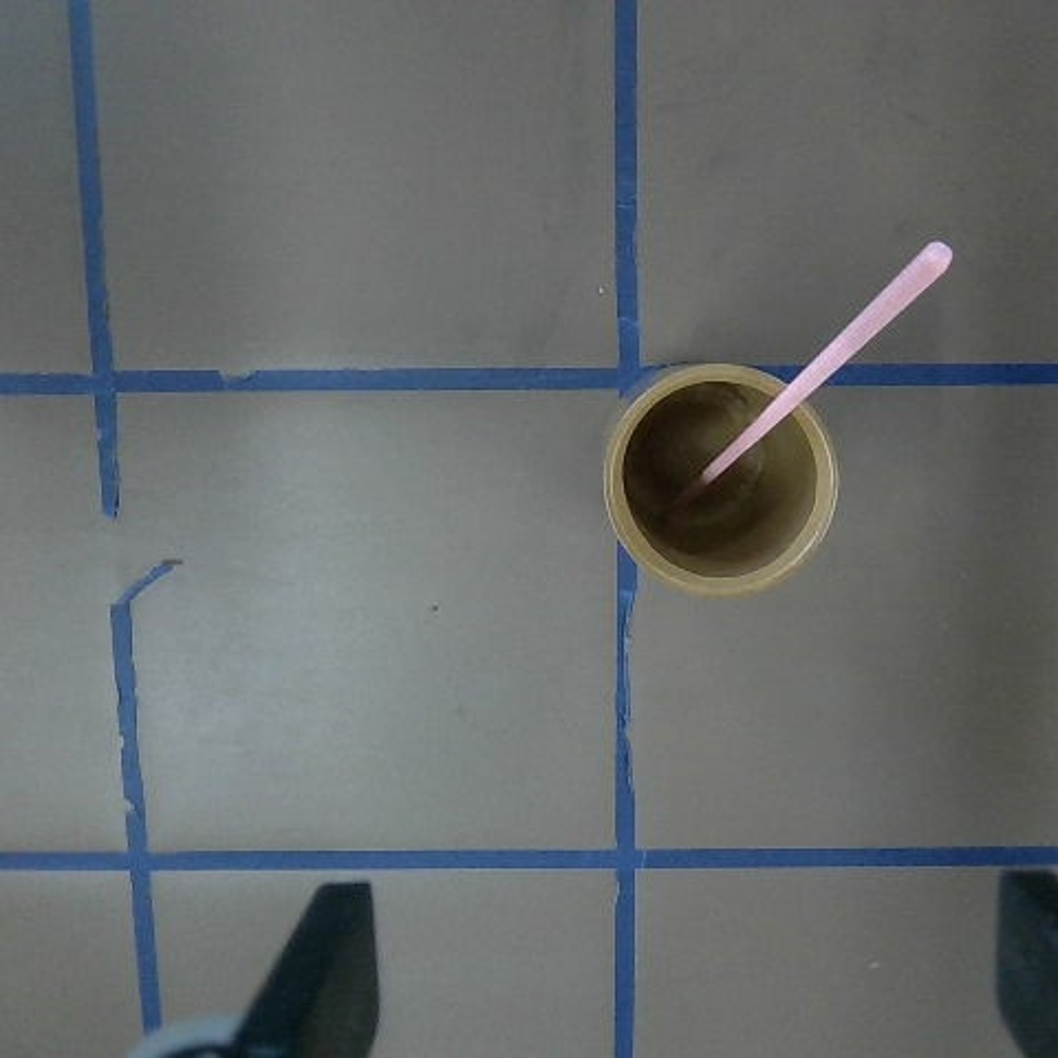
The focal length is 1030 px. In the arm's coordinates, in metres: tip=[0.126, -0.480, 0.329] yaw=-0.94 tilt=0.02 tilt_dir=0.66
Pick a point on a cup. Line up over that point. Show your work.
Cup: pixel (735, 541)
Where the gripper would land: (631, 587)
Error right in the image ≈ 0.043 m
Error up in the image ≈ 0.027 m
Image right, in the arm's axes = (cos(yaw), sin(yaw)) = (cos(-0.94), sin(-0.94)) = (0.590, -0.808)
Image up, in the arm's axes = (-sin(yaw), cos(yaw)) = (0.808, 0.590)
Move = error right × image right + error up × image up = 0.043 × (0.590, -0.808) + 0.027 × (0.808, 0.590) = (0.047, -0.019) m
New position = tip + move = (0.126, -0.480) + (0.047, -0.019) = (0.173, -0.499) m
Distance to move = √(0.047² + (-0.019)²) = 0.051 m
Lined up to begin with (within 0.02 m)? 0.051 ≥ 0.02, so no
